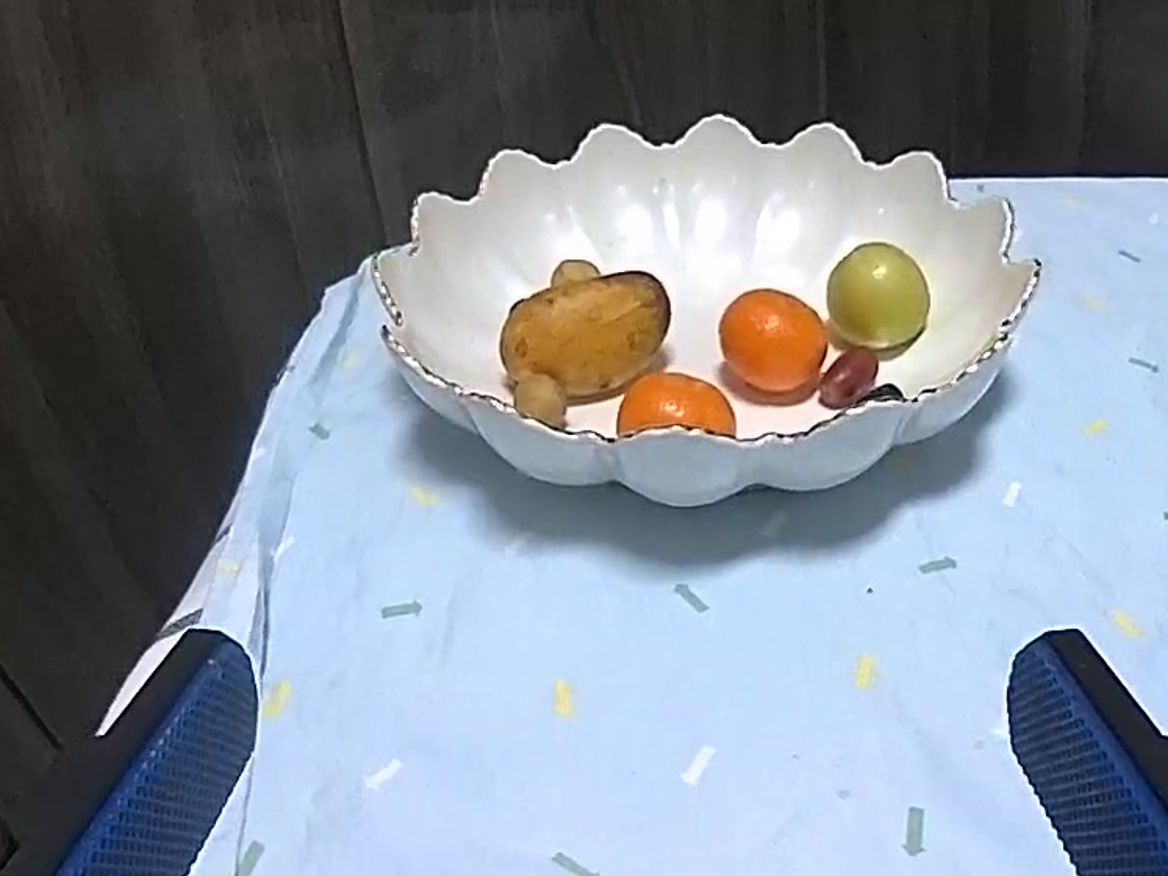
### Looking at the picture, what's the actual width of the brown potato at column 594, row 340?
Roughly 2.0 in.

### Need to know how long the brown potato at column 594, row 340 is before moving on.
I'd put the brown potato at column 594, row 340 at 2.9 in.

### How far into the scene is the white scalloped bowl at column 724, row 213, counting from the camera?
Roughly 20.3 in from the viewpoint.

